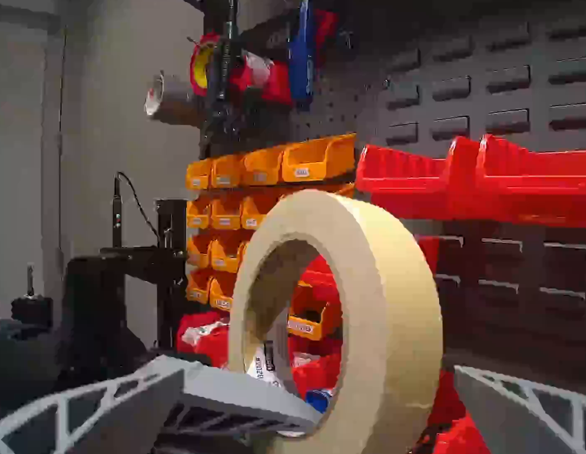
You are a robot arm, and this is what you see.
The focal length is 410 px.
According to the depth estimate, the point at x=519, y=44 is 440 millimetres from the camera.
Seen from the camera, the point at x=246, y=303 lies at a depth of 216 millimetres.
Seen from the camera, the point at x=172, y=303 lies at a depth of 757 millimetres.
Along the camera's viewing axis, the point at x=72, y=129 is 2160 millimetres out.
